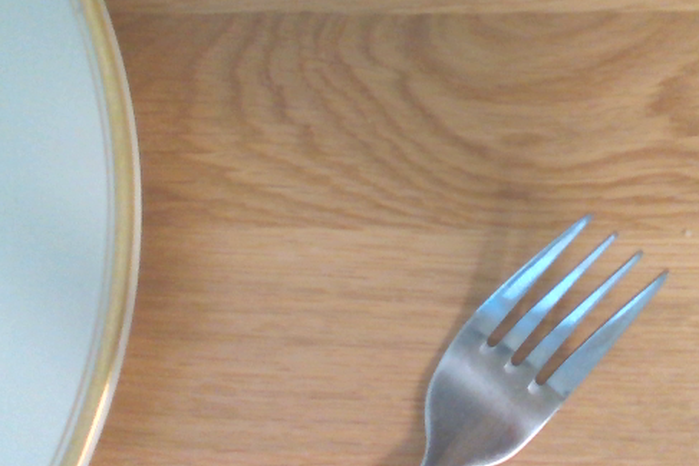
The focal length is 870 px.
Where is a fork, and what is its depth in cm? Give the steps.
Location: (487, 406)
Edges: (460, 331), (554, 411)
Apparent span = √((554 − 460)² + (411 − 331)²) = 123 px
Real span ≈ 2.6 cm
Distance from the camera = focal length × real span / apparent span = 870 × 2.6 / 123 = 18.4 cm
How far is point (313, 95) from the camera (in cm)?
20.1
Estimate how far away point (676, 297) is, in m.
0.196
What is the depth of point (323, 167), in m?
0.200
